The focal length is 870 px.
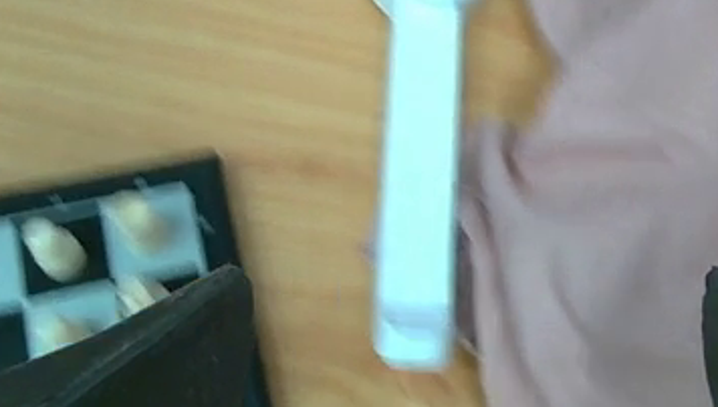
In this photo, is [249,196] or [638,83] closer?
[638,83]

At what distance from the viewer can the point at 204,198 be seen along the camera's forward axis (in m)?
0.361

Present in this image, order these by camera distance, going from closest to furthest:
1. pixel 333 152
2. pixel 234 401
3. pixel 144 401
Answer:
pixel 144 401
pixel 234 401
pixel 333 152

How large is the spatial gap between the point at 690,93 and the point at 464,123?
0.105 metres

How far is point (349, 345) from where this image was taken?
36.4 cm

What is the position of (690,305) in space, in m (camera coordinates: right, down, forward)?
(0.118, 0.036, 0.295)

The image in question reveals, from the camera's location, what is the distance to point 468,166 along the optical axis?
0.373 m

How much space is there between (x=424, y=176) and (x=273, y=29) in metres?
0.103

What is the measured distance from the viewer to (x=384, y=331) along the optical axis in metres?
0.339

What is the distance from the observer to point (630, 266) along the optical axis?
31.2cm

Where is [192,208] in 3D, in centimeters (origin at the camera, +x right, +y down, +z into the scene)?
(-6.3, 0.2, 36.0)

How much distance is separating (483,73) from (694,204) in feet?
0.436

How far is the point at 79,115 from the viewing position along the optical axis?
0.386m

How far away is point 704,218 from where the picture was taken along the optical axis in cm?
29.6

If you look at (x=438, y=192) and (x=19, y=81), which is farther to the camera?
(x=19, y=81)

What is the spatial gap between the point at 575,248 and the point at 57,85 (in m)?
0.227

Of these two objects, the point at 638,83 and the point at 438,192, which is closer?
the point at 638,83

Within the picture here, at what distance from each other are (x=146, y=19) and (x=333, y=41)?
0.082 meters

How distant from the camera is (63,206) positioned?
357mm

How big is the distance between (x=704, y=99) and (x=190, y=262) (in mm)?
212

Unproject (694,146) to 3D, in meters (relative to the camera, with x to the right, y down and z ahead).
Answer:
(0.133, -0.023, 0.326)

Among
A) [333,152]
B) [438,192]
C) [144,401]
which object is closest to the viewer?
[144,401]

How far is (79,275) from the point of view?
35.0cm
